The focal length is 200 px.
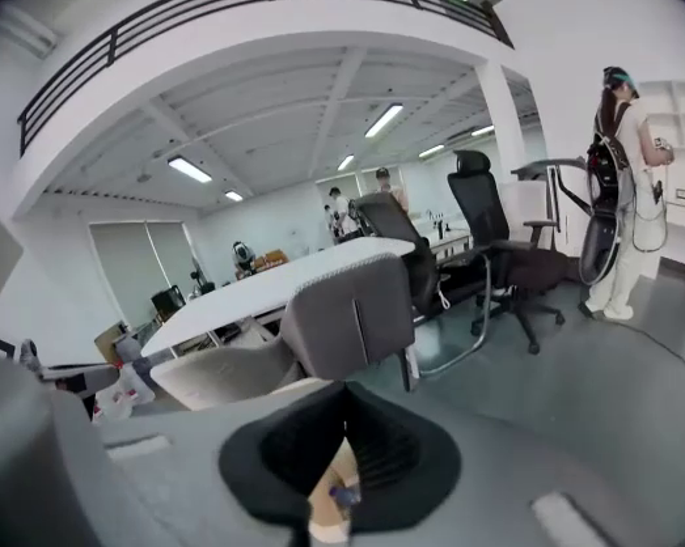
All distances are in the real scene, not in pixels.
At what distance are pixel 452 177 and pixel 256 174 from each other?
194.90 inches

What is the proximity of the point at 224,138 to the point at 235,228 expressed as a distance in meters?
2.912

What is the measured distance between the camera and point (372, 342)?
1.983 ft

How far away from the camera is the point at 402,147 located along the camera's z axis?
15.700 ft

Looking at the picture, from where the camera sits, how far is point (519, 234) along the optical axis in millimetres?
1209

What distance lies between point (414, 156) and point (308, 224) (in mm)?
3520

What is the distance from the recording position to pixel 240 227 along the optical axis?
5.056 metres

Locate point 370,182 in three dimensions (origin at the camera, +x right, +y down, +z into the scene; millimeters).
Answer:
(752, -2530, 5200)

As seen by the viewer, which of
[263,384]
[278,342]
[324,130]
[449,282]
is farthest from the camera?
[324,130]

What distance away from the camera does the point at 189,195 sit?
3991 millimetres

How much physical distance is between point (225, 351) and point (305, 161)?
5489 millimetres

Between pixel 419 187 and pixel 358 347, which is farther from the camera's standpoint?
pixel 419 187

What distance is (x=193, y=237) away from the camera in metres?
4.737

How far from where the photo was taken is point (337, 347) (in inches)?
22.12

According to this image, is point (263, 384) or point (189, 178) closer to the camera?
point (263, 384)

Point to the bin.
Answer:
(329, 497)

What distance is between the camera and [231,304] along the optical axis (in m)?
0.755

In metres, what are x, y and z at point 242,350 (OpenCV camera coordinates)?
(-0.255, 0.194, 0.454)
